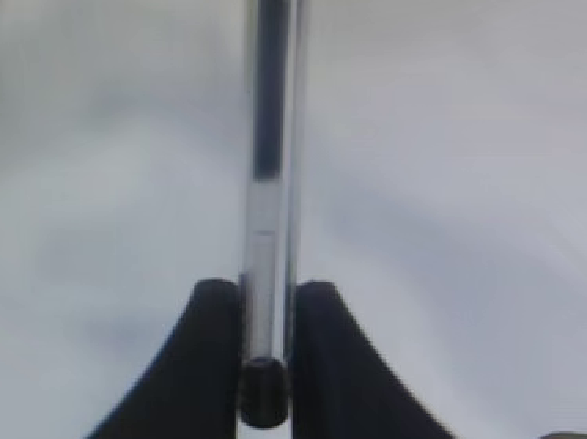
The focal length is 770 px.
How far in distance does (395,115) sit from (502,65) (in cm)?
12.7

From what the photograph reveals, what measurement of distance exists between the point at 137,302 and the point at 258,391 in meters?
0.297

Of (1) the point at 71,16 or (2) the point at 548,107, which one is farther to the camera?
(2) the point at 548,107

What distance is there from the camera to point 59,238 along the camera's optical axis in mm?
407

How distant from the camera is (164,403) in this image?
8.6 centimetres

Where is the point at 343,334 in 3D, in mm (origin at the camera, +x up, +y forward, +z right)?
(-14, 101, 6)

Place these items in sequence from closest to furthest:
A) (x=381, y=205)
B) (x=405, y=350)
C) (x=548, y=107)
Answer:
(x=405, y=350) → (x=381, y=205) → (x=548, y=107)

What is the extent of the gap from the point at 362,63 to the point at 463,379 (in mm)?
225

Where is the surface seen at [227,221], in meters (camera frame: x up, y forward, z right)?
(-0.001, 0.452, -0.039)

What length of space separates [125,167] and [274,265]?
33.6 cm

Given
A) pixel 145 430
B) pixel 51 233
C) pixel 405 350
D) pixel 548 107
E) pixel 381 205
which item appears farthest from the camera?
pixel 548 107

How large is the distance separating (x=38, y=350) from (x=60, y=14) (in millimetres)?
210

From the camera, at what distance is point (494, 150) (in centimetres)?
56.8

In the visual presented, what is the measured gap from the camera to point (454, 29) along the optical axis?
2.000 feet

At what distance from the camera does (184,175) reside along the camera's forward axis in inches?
17.86

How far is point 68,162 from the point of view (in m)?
0.427

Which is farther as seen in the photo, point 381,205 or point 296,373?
point 381,205

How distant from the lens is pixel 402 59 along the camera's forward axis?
571mm

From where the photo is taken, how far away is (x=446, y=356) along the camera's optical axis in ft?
1.557

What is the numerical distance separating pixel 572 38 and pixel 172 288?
43.4 centimetres

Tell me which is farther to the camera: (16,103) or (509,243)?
(509,243)

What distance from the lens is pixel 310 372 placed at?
0.097 metres

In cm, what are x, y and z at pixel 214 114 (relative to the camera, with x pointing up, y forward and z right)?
(6.6, 48.1, -4.9)
